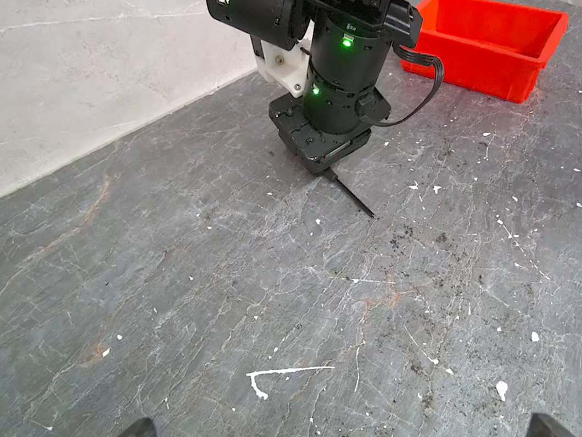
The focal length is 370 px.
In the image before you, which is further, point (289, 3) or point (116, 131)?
point (116, 131)

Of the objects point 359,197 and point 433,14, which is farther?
point 433,14

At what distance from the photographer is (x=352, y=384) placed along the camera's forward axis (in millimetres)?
276

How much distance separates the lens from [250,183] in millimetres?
441

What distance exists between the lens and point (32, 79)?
1.585 feet

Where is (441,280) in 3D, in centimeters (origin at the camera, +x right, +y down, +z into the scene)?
(13.7, 5.2, 31.6)

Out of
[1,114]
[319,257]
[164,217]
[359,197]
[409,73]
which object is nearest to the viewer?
[319,257]

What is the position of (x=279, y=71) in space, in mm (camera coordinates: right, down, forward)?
(-8, -124, 343)

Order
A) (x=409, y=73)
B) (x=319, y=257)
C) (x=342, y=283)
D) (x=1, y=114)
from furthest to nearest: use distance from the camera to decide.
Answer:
(x=409, y=73), (x=1, y=114), (x=319, y=257), (x=342, y=283)

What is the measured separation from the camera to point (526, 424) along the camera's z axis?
0.233 meters

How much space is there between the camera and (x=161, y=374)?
314 mm

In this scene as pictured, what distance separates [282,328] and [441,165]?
0.247 m

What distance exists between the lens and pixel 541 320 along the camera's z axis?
275mm

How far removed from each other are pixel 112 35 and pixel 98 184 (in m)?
0.176

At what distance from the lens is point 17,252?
1.423 ft

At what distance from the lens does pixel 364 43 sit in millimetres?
250

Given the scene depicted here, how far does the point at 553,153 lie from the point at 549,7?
383 mm

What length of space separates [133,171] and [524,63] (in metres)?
0.494

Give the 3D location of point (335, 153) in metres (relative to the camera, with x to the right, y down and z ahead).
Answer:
(0.041, -0.054, 0.326)

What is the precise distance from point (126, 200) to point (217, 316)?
19.8 cm

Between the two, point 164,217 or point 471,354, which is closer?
point 471,354

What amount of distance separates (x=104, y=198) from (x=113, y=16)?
210 mm

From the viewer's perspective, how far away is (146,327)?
34.5 cm
